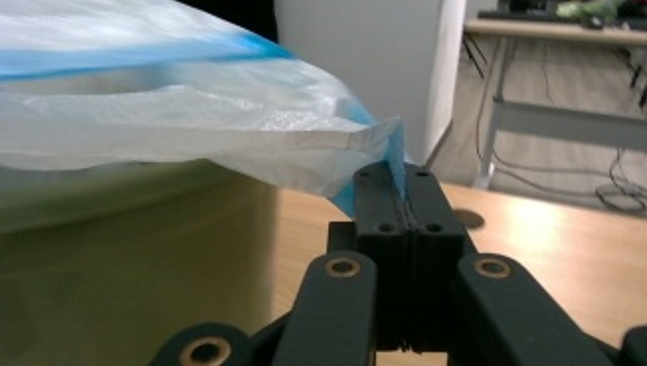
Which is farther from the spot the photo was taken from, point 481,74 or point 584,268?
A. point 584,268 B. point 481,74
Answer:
B
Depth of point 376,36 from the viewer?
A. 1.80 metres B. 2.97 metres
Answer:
A
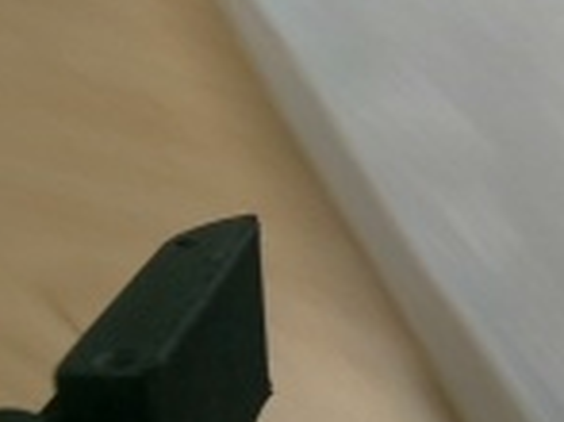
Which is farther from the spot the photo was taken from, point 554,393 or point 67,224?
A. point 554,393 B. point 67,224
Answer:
B
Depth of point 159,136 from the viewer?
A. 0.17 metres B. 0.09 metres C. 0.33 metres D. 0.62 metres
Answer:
A
